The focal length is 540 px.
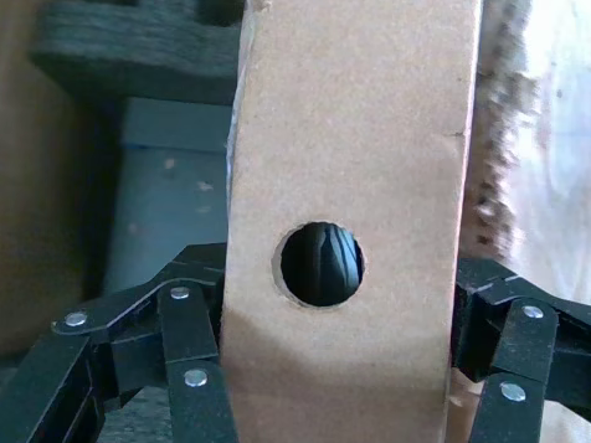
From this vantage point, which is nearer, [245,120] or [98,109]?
[245,120]

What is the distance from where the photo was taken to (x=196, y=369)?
0.305 feet

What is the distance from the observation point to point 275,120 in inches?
4.65

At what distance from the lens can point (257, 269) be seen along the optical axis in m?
0.12

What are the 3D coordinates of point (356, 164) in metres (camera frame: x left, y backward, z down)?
(-0.013, -0.117, -0.012)

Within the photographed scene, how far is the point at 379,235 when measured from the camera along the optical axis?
0.12m

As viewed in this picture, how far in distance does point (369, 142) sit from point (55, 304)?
1.310 feet

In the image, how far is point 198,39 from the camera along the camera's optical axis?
35.6cm

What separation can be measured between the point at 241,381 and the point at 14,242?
0.32 metres

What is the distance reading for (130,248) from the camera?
43.5 centimetres

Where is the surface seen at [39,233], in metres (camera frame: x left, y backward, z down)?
(0.196, -0.409, 0.009)

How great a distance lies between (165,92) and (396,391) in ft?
1.09

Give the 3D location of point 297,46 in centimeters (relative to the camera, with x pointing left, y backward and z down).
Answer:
(0.0, -11.8, -3.8)

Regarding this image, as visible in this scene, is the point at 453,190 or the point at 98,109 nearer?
the point at 453,190

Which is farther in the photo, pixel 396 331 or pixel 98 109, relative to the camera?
pixel 98 109

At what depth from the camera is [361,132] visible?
0.12 meters

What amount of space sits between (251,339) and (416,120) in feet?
0.20

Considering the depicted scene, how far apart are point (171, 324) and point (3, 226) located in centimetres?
31.4

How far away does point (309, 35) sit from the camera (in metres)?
0.12

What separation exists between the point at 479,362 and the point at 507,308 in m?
0.02

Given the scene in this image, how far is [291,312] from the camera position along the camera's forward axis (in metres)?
0.12
